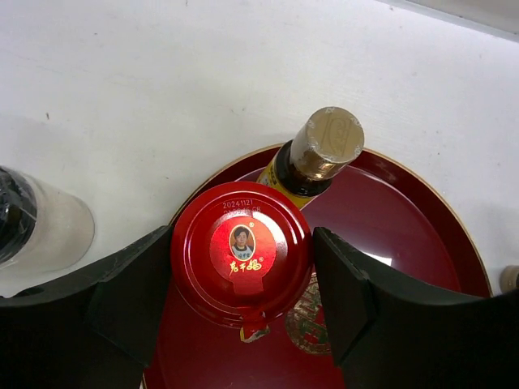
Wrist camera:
[request] I need the distance from the fingertips to the tray at x=377, y=204. Roughly is fine.
[reply] 20 centimeters.
[request] Could you estimate how far the red-capped jar at x=242, y=250 is from the camera? Roughly is fine.
[reply] 14 centimeters.
[request] State the distance between the gripper fingertips and the slim bottle at x=328, y=142. Roughly is fine.
[reply] 6 centimeters.
